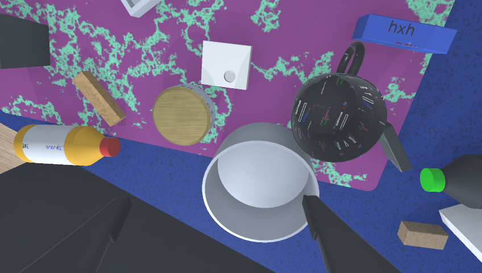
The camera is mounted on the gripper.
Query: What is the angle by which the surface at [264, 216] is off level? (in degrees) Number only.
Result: 90
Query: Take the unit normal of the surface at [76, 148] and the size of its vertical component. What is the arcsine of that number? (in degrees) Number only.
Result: 55
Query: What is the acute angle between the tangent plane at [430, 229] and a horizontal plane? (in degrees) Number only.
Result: 90
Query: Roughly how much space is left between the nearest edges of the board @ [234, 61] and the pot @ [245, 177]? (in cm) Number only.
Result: 5.2
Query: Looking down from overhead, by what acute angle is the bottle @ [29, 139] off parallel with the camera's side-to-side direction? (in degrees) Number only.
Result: 1
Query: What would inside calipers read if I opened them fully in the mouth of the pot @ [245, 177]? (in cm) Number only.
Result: 14.1
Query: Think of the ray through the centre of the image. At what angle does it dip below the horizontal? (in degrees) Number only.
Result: 69
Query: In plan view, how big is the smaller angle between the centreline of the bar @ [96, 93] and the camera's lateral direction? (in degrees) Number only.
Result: 55
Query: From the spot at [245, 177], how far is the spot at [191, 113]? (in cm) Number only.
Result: 13.3
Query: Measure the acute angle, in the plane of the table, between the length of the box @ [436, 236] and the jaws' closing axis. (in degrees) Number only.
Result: 2
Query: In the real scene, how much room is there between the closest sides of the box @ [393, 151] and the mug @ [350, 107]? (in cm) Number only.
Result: 1.7
